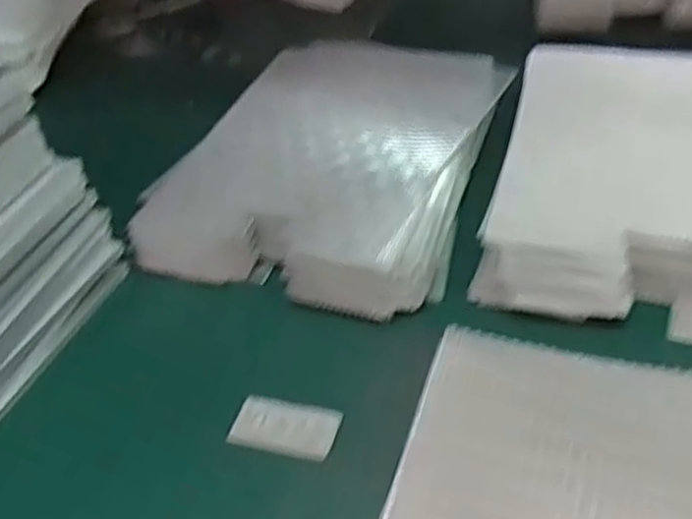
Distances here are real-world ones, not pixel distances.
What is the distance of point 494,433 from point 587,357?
0.107 metres

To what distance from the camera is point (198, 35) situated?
1.569 meters

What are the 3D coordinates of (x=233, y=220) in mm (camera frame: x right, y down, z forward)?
(-100, -34, 673)

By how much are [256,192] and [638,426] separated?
0.371 meters

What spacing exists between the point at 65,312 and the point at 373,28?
62.5 cm

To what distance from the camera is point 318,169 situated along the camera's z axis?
0.696 metres

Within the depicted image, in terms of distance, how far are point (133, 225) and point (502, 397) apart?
1.189 ft

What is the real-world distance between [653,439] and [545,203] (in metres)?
0.218

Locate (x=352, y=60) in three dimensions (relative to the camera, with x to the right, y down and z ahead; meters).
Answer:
(0.007, -0.221, 0.841)

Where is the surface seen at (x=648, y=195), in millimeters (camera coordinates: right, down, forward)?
(261, -56, 655)

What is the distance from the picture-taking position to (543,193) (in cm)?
65.7

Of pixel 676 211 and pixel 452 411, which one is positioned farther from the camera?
pixel 676 211

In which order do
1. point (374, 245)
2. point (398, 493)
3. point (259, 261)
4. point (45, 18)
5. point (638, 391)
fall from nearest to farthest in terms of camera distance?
point (398, 493) < point (638, 391) < point (374, 245) < point (259, 261) < point (45, 18)

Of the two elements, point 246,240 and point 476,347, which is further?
point 246,240

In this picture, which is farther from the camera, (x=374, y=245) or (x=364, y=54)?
(x=364, y=54)

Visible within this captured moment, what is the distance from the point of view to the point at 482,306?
638 millimetres

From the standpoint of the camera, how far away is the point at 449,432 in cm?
53.8

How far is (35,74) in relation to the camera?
94.2 centimetres

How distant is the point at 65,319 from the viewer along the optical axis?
2.164ft

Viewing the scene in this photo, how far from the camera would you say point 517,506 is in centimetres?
50.0

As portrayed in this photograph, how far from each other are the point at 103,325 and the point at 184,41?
1.054 m

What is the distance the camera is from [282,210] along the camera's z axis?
0.669 meters

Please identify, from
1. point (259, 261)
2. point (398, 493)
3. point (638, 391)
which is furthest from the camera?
point (259, 261)
